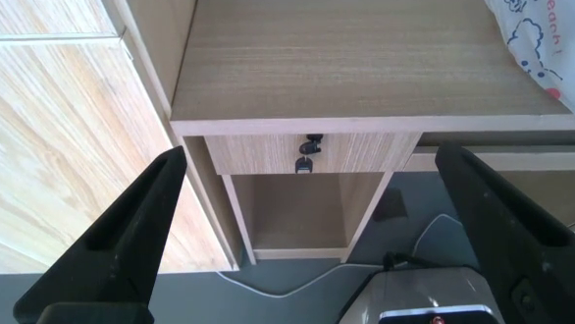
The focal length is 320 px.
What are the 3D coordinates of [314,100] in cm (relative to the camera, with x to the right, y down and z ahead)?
(3.3, -7.4, 39.5)

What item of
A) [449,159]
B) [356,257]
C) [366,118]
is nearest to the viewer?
[449,159]

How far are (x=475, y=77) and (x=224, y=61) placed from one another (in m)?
0.332

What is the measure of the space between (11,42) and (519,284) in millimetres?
385

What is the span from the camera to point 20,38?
10.76 inches

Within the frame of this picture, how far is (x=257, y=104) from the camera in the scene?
390 millimetres

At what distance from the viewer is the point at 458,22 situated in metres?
0.494

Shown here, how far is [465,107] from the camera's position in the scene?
395mm

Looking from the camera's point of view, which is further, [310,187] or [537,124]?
[310,187]

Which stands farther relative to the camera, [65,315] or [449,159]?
[449,159]

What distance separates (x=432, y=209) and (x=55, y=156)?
1.062 m

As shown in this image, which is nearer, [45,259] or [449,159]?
[449,159]

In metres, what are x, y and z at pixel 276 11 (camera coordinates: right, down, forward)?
(-0.017, -0.232, 0.499)

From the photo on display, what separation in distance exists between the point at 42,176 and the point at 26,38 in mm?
257

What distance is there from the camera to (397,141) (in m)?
0.452

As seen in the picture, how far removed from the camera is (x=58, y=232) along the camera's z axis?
62.4cm

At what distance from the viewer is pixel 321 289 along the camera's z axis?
0.948 meters

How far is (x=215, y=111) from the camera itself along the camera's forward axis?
383 mm

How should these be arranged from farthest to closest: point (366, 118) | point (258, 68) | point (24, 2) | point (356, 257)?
point (356, 257) → point (258, 68) → point (366, 118) → point (24, 2)

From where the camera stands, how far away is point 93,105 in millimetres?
344

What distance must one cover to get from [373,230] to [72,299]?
3.464ft

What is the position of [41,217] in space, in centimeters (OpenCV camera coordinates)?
(-44.9, 10.1, 56.7)

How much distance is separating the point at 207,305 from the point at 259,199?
1.118 feet
